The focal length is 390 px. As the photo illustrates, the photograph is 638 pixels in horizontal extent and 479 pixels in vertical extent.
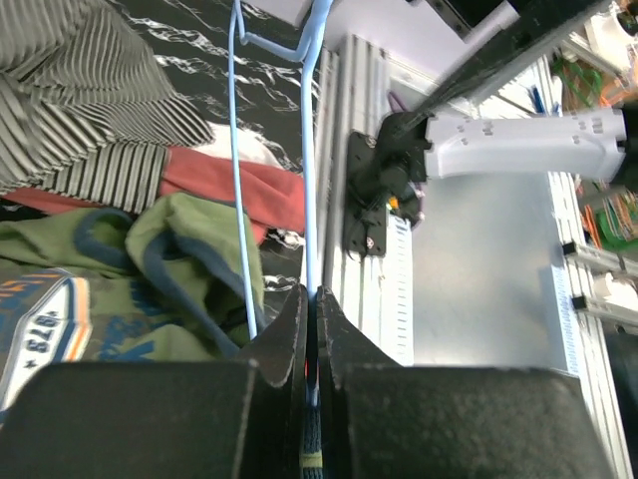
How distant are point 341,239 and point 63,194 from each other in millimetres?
331

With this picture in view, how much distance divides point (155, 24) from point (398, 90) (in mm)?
408

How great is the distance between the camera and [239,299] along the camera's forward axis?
14.15 inches

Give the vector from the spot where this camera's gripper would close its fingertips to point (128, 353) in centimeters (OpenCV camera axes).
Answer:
(-13.1, 5.7, 11.7)

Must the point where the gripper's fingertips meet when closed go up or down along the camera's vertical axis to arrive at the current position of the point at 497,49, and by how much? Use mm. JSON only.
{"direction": "up", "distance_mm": 125}

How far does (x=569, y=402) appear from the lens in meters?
0.03

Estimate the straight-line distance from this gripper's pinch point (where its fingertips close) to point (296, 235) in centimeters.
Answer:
37.1

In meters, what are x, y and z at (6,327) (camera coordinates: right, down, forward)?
(-0.205, 0.055, 0.251)

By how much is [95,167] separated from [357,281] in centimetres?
33.8

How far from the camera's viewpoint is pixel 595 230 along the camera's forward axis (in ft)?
7.05

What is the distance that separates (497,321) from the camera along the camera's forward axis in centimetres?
62.8

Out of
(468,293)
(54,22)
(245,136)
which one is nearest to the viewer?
(54,22)

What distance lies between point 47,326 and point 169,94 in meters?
0.34

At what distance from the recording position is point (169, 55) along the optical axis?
51.9cm

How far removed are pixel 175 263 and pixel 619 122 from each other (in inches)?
17.90

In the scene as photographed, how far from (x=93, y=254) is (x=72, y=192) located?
0.06 m

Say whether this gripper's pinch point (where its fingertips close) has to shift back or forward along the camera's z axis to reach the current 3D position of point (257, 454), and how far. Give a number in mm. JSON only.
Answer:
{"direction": "back", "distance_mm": 107}

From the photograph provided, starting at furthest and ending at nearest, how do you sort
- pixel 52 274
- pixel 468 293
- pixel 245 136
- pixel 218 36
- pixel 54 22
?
1. pixel 468 293
2. pixel 218 36
3. pixel 245 136
4. pixel 52 274
5. pixel 54 22

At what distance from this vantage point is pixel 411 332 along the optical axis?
0.55m

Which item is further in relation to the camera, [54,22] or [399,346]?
[399,346]

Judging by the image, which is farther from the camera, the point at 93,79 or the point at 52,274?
the point at 93,79

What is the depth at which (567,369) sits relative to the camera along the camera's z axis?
2.174ft

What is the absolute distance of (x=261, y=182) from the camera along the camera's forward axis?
447mm

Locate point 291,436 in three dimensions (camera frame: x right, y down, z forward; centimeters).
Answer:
(-0.5, 3.0, 6.0)

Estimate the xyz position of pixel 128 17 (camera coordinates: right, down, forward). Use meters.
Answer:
(-0.255, -0.299, 0.510)

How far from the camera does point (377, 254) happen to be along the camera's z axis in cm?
55.4

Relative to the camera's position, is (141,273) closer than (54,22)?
No
